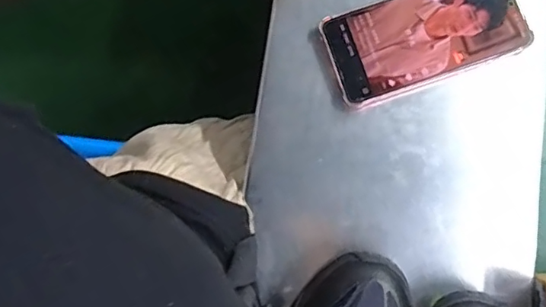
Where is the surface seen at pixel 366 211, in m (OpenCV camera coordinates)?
(0.075, 0.046, 0.422)

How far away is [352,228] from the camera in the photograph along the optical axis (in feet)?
1.386

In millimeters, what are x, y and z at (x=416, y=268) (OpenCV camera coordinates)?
(113, 90, 409)

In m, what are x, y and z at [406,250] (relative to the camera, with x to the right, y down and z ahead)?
(0.105, 0.077, 0.414)

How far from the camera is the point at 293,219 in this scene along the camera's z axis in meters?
0.432

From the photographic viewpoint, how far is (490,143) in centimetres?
41.3

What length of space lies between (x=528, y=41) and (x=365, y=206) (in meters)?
0.190

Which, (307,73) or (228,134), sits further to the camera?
(228,134)

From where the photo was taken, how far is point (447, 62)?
1.336ft

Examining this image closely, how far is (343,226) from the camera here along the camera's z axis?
424mm

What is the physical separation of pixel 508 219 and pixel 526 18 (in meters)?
0.167

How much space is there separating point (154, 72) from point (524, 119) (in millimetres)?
1077

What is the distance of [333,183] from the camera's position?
42.8 cm

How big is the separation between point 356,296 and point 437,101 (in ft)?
0.557

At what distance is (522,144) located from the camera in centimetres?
41.1

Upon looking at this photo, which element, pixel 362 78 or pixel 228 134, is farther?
pixel 228 134

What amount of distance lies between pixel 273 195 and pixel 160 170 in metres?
0.088

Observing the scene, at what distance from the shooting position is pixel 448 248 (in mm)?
406

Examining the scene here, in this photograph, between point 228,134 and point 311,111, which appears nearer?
point 311,111

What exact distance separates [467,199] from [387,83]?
114mm

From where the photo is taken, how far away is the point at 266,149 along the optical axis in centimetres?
44.0
